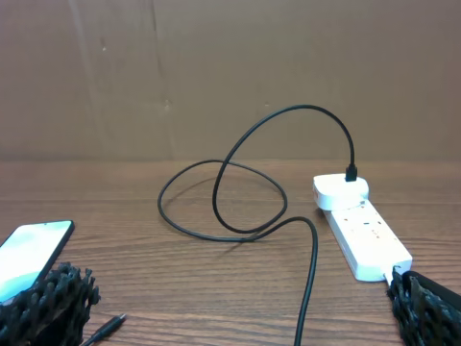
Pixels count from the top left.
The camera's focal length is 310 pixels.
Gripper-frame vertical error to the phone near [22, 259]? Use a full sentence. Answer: The up/down offset of the phone near [22, 259] from the tool axis, in the gripper's frame, is 17.5 cm down.
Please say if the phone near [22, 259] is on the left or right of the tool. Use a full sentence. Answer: To reach the phone near [22, 259], the hand has to go left.
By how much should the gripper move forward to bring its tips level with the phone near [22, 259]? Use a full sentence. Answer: Measured along the approach axis, the fingertips are short of the phone near [22, 259] by 21.4 cm.
